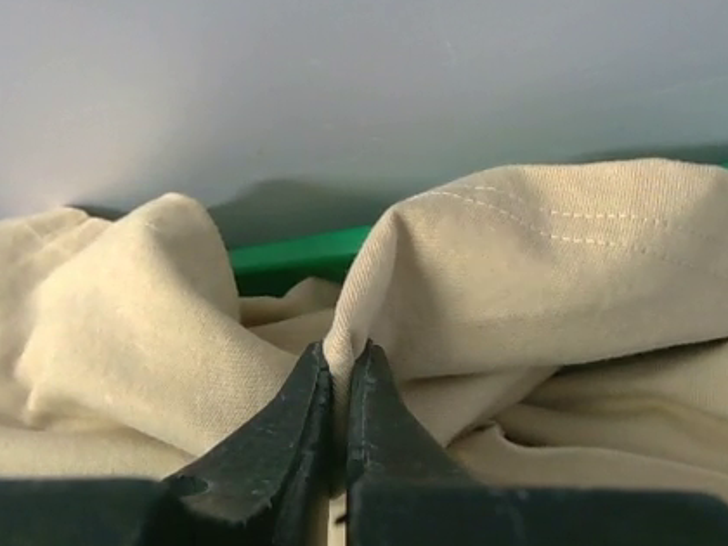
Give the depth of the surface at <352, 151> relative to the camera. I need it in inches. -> 7.7 in
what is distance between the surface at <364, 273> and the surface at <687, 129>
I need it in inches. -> 3.5 in
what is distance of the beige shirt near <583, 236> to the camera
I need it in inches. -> 5.7 in
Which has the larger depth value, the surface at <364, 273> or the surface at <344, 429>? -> the surface at <364, 273>
